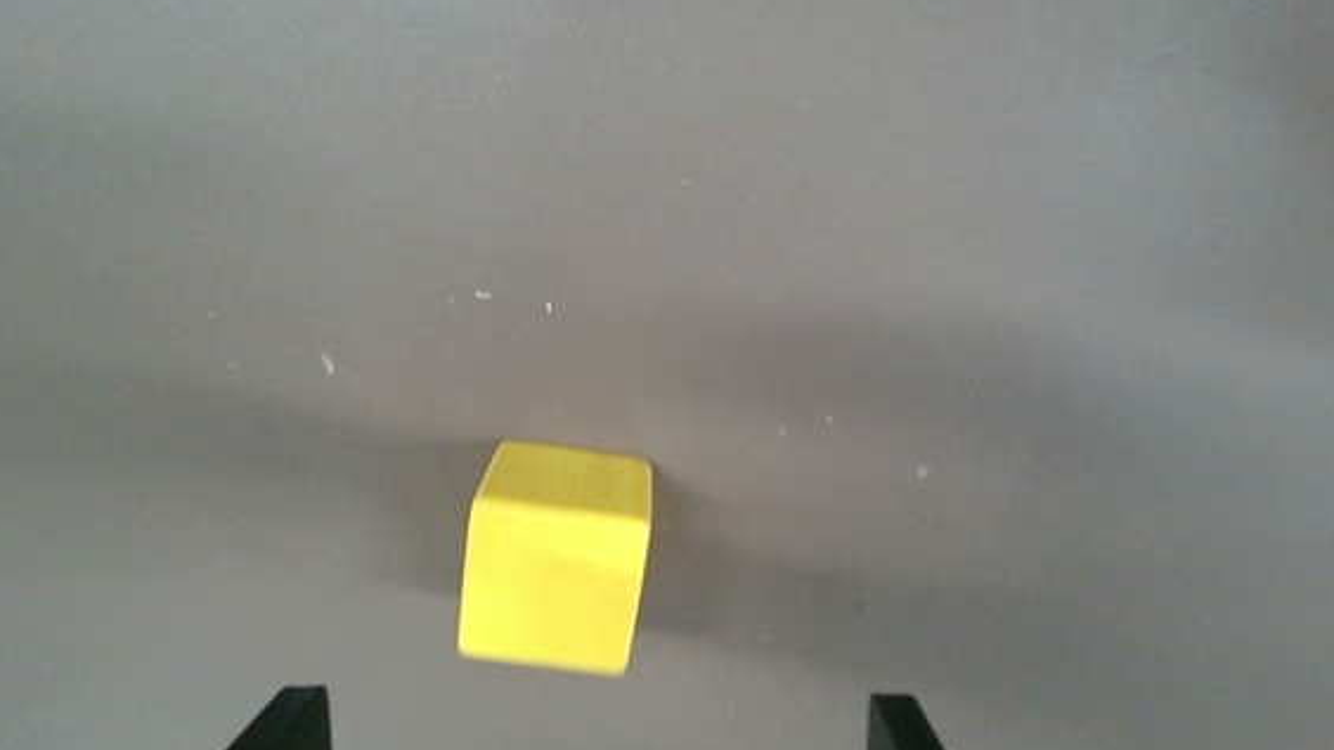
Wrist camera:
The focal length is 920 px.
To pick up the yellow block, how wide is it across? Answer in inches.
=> About 1.9 inches
